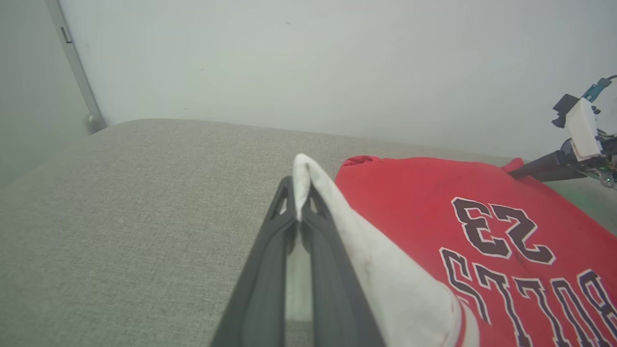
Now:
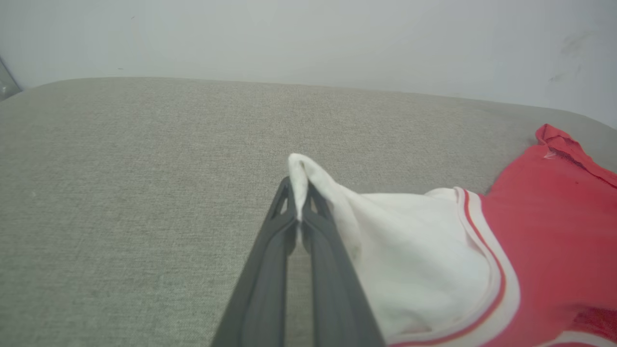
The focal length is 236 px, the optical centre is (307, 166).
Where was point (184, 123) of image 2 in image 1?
[239, 168]
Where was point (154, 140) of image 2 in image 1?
[215, 183]
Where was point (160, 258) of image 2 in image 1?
[215, 288]
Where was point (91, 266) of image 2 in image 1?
[162, 288]
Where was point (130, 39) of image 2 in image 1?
[197, 86]
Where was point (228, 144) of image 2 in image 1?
[274, 192]
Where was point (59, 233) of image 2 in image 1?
[139, 256]
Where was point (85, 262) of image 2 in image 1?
[158, 284]
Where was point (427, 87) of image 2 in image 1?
[464, 140]
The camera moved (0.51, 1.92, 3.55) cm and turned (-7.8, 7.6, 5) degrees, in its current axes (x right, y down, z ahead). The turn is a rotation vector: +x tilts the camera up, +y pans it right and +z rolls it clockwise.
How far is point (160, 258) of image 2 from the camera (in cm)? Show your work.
In image 1: (215, 288)
Lens distortion: small
Without the rotation = (215, 288) rotated by (7.8, -7.6, -5) degrees = (194, 264)
Shift in x = 194 - 160 = 34 px
Pixels from centre = 194 - 307 = -113 px
Depth = (focal length × move right - pixels from centre × move ahead) / shift = (236 × 0.51 - (-113) × 3.55) / 34 = (120.36 - (-401.15)) / 34 = 521.51 / 34 = 15.3 cm
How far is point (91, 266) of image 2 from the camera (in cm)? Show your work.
In image 1: (162, 288)
Lens distortion: too large to triangulate
Depth ≈ 13.6 cm
